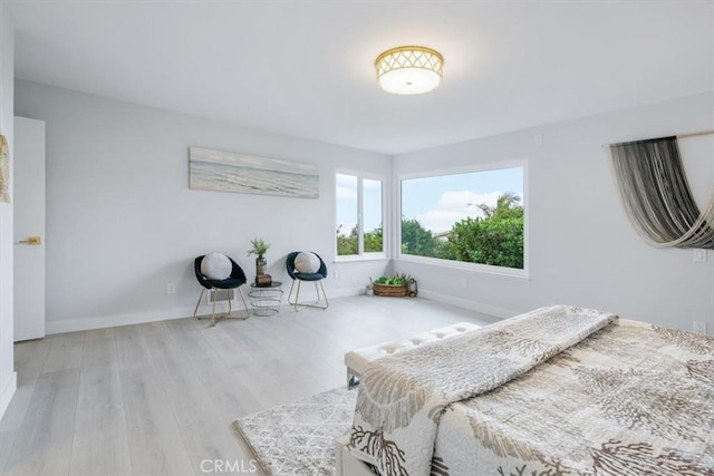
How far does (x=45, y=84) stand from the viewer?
3.28 m

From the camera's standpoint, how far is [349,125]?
170 inches

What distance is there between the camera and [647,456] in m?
0.83

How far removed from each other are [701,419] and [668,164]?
3.17 m

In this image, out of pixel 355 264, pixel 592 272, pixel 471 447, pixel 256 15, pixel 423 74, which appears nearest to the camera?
pixel 471 447

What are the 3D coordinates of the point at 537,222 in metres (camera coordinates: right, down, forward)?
(2.20, -0.19, 4.23)

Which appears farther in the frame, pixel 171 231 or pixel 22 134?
pixel 171 231

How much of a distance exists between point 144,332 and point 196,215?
4.66ft

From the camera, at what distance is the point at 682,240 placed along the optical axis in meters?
3.13

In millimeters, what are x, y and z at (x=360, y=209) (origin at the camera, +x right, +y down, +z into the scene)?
(66, -489, 5832)

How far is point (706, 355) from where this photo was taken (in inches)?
59.1

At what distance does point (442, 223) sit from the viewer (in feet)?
17.9

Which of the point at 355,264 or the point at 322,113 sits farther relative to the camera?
the point at 355,264

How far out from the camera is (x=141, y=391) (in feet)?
7.60

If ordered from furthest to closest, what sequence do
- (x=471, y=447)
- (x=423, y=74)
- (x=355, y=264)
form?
(x=355, y=264)
(x=423, y=74)
(x=471, y=447)

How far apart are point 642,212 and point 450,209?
7.88 ft

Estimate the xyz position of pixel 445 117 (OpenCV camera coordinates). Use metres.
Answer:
(1.01, -1.38, 3.96)

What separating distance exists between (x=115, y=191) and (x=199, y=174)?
2.85 ft

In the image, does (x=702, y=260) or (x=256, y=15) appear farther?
(x=702, y=260)

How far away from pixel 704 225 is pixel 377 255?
159 inches

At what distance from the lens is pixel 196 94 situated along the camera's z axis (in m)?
3.38

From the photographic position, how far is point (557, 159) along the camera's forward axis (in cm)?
401

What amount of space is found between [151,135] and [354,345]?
3.18 m
